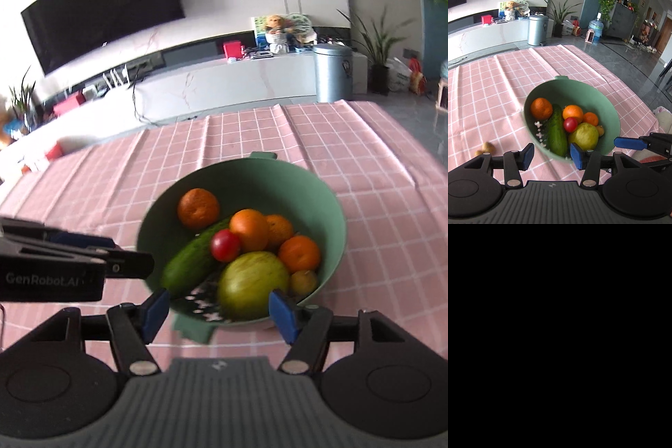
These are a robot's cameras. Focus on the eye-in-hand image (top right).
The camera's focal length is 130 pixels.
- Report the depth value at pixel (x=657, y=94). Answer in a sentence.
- That's 146.7 centimeters.
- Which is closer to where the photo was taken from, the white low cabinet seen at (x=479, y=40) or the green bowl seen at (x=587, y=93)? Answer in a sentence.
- Pretty sure it's the green bowl.
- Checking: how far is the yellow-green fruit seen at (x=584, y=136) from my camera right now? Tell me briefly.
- Estimated at 23.6 centimeters.
